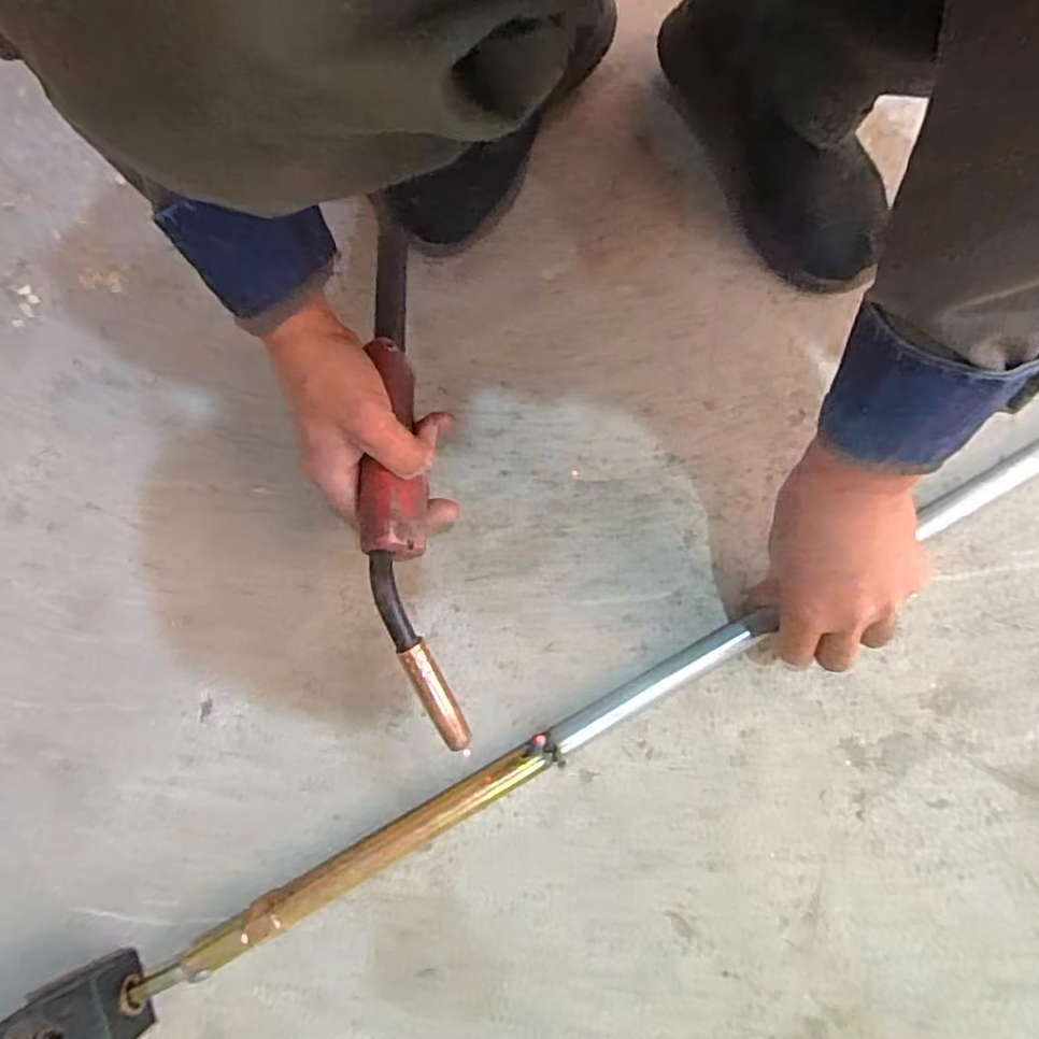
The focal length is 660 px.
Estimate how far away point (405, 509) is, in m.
0.413
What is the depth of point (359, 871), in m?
0.412
